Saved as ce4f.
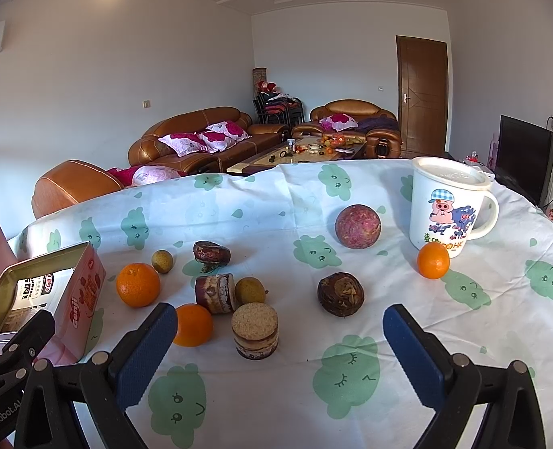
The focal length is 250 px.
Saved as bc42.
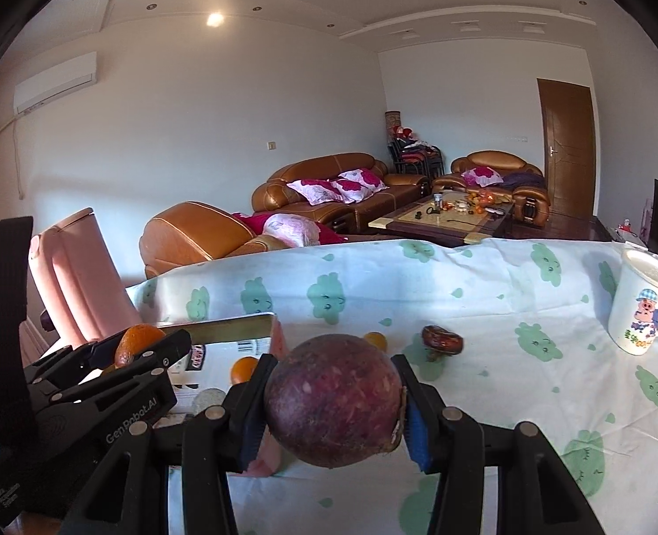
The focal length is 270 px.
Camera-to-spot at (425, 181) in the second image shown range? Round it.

135 in.

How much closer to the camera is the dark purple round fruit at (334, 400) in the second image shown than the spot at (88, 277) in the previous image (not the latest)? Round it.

6 in.

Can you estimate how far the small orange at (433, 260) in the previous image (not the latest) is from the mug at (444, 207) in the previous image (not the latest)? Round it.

2 in.

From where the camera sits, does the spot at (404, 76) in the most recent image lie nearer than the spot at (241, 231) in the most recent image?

No.

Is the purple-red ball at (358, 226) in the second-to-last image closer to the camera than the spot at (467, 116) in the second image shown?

Yes.

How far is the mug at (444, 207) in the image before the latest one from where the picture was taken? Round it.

8 in.

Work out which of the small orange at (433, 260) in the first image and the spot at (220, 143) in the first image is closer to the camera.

The small orange at (433, 260) in the first image.

